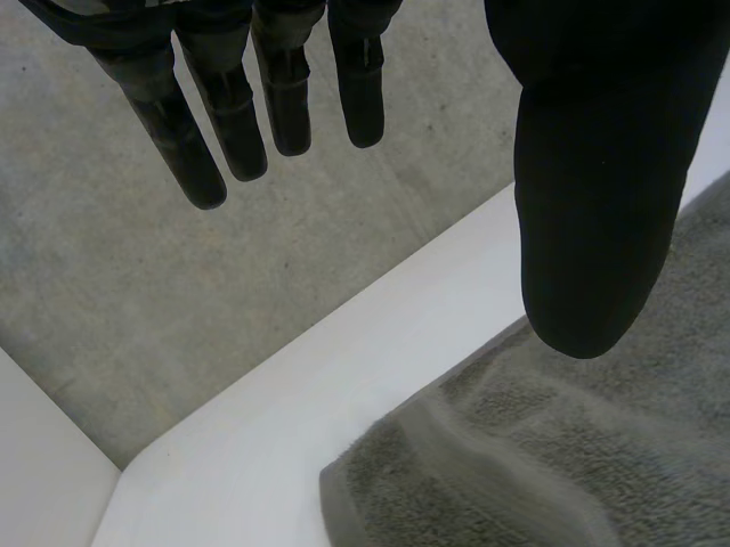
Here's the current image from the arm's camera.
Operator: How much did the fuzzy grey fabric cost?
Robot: The photo doesn't show a price, so I can't tell what it cost.
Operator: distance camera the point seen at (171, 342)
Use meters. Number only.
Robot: 0.633
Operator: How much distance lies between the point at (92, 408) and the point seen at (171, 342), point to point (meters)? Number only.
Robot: 0.137
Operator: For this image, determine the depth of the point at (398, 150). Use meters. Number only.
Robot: 0.697
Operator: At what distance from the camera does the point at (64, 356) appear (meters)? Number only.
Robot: 0.596
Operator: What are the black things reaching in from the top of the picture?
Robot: They look like the black fingers of a robot hand.
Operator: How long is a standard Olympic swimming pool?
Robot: 50 metres
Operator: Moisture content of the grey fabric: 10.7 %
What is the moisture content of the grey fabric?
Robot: 10.7 %
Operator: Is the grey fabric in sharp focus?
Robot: No, it's rather soft and blurry.
